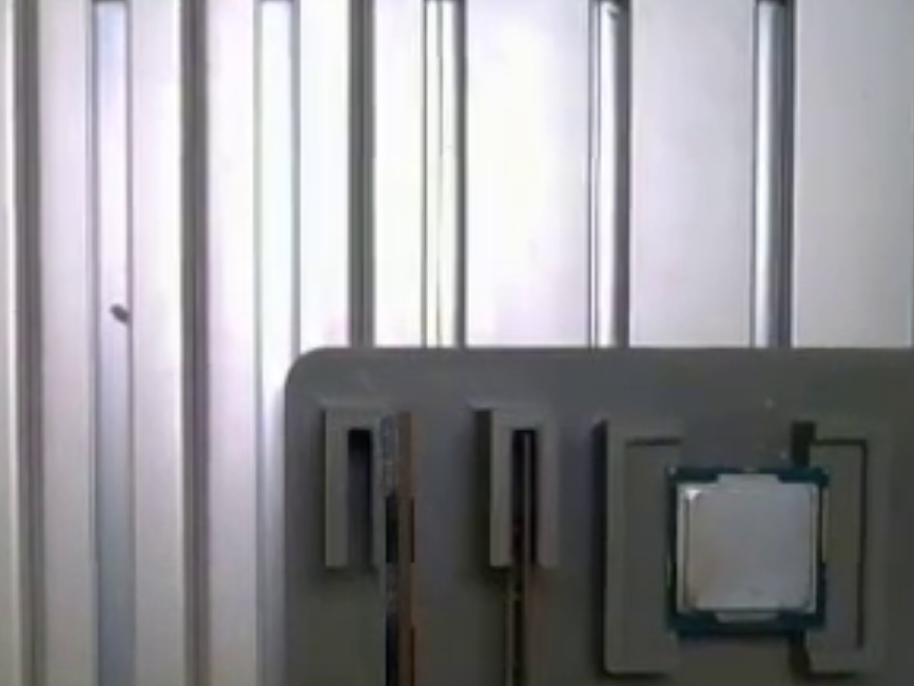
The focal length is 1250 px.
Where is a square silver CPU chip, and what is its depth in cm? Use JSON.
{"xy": [747, 526], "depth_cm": 28.0}
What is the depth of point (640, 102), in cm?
29.5
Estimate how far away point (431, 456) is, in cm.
29.0
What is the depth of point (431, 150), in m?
0.30
